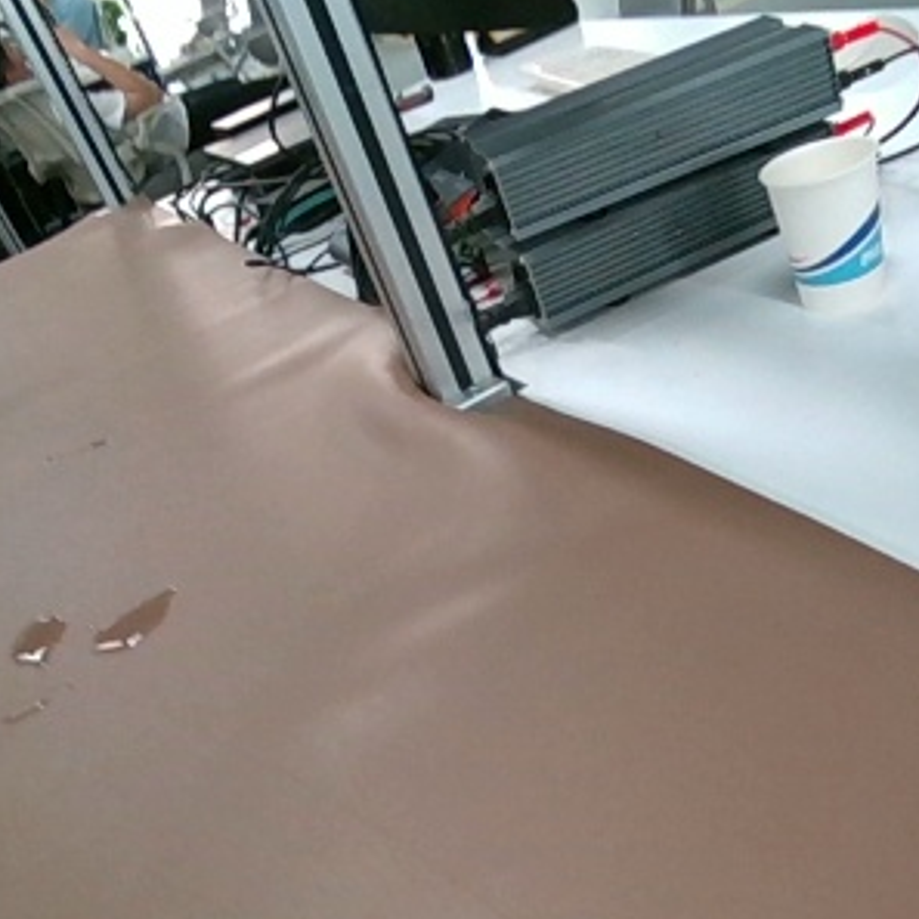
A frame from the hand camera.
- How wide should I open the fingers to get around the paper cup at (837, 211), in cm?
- 5.7 cm
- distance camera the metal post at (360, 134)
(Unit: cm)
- 65.6 cm
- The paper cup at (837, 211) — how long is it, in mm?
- 104 mm
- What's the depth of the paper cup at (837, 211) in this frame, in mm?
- 682 mm
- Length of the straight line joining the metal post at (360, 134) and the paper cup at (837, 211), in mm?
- 271 mm
